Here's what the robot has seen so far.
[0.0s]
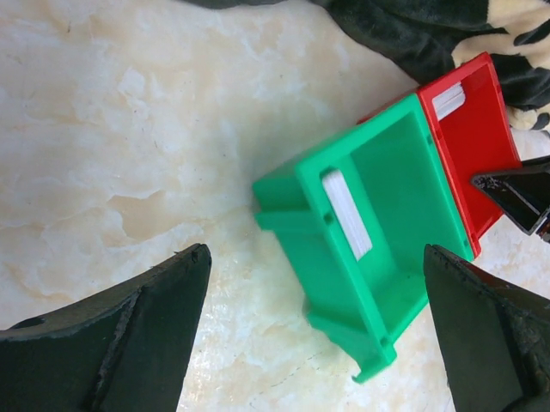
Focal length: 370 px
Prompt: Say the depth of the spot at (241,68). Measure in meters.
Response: 0.268 m

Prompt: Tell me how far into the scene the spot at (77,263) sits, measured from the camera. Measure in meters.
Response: 0.212 m

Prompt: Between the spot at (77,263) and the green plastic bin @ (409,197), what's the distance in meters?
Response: 0.232 m

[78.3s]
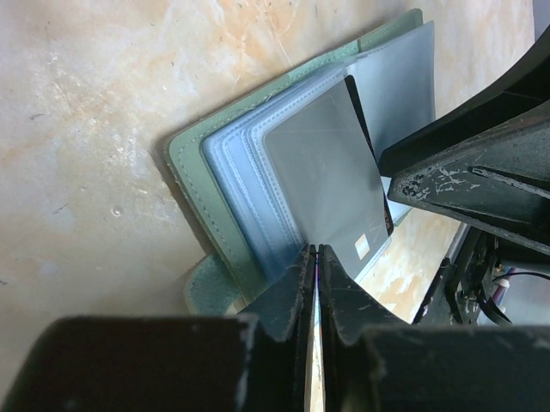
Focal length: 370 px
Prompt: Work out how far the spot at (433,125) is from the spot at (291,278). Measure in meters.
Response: 0.112 m

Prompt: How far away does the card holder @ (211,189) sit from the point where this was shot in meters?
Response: 0.120 m

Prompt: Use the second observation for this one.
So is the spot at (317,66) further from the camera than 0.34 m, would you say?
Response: no

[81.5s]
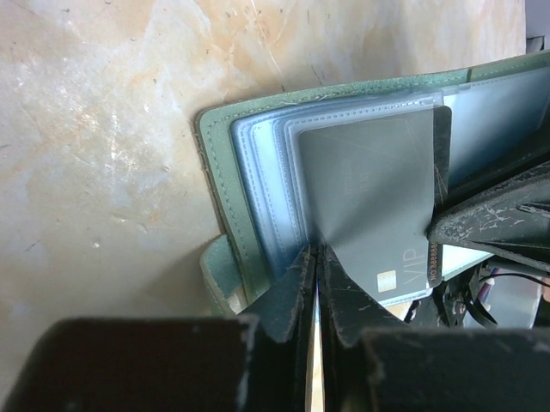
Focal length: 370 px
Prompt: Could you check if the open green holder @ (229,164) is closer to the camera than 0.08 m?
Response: no

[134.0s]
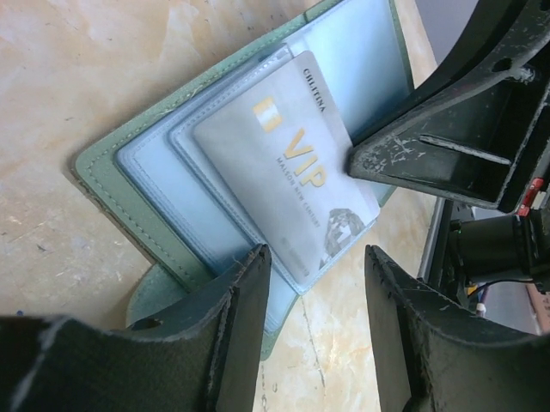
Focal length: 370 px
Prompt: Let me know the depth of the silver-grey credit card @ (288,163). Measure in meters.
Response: 0.146 m

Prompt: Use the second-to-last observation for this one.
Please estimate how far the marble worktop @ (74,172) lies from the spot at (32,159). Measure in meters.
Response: 0.009 m

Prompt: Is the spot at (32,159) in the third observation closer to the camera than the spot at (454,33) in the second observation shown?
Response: yes

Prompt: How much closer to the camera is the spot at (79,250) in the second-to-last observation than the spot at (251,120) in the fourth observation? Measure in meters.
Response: 0.037 m

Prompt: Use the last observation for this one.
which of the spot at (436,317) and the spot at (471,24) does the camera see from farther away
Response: the spot at (471,24)

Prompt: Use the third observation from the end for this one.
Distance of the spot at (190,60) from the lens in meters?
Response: 0.117 m

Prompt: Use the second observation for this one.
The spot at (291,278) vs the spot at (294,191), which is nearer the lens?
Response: the spot at (291,278)

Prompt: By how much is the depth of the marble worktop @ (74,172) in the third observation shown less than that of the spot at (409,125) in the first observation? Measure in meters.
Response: 0.159 m

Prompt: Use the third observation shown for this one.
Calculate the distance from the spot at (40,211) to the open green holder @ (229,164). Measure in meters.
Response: 0.052 m

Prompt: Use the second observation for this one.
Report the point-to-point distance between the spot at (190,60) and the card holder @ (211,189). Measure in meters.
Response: 0.040 m

